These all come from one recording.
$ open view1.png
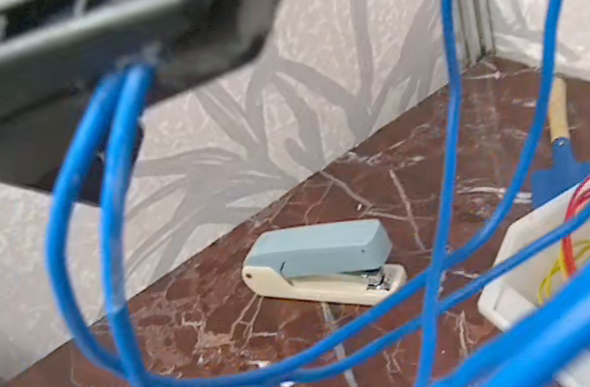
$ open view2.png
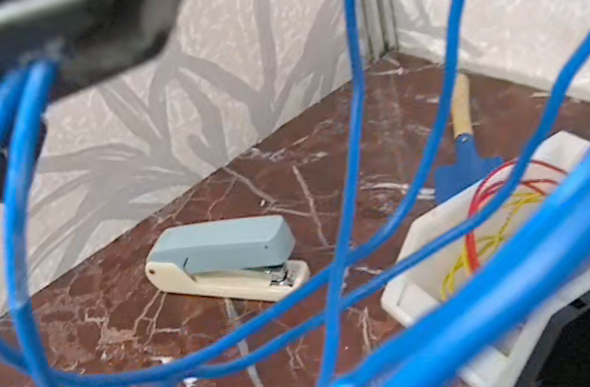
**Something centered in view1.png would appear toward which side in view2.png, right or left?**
left

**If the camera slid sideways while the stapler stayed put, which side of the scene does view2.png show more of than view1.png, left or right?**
right

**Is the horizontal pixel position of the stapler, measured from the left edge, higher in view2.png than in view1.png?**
no

